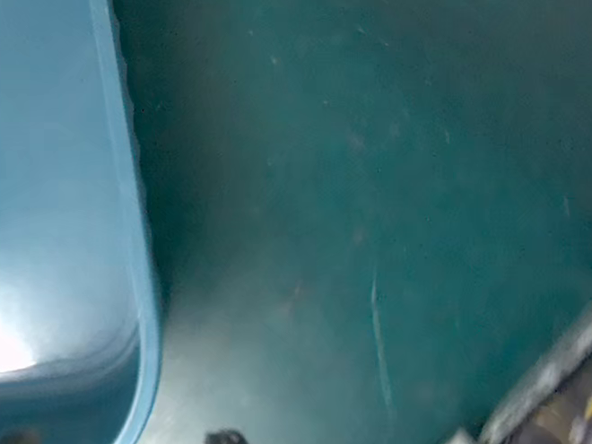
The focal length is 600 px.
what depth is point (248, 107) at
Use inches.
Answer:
~9.5 in
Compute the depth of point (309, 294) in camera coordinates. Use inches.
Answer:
~9.7 in
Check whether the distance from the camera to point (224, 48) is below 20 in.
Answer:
yes
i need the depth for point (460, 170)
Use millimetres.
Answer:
~247 mm
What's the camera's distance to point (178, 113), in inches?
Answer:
~9.4 in
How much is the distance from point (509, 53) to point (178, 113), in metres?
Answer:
~0.119 m
